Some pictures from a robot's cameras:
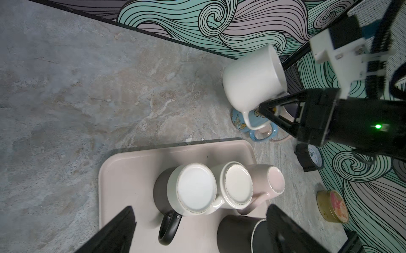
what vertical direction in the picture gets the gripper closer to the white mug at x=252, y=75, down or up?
up
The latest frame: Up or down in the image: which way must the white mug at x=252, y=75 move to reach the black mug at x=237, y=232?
down
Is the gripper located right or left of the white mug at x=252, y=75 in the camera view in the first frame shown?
left
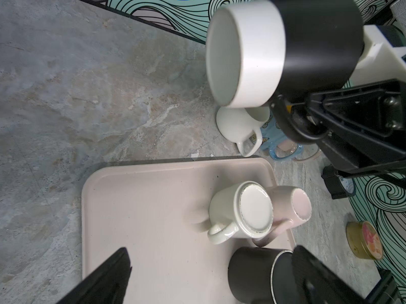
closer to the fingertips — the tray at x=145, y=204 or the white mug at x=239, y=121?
the tray
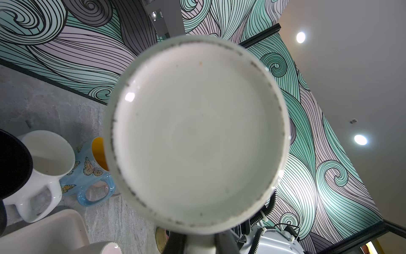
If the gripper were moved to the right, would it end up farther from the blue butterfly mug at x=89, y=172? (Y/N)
Y
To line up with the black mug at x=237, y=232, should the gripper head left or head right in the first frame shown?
right
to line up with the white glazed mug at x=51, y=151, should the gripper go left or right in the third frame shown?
left
